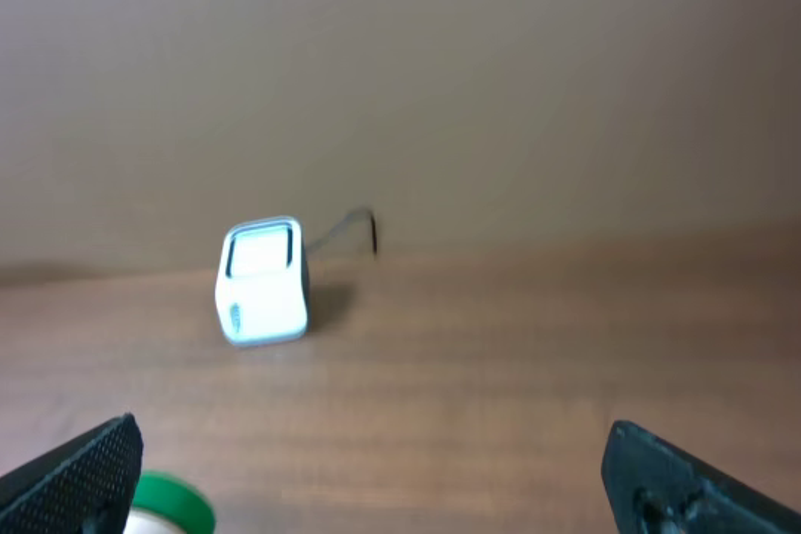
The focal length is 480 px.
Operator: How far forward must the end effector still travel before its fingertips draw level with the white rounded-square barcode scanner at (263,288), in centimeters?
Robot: 35.7 centimeters
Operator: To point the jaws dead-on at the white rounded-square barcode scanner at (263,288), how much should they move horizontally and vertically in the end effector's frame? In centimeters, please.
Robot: left by 11.1 centimeters, down by 15.0 centimeters
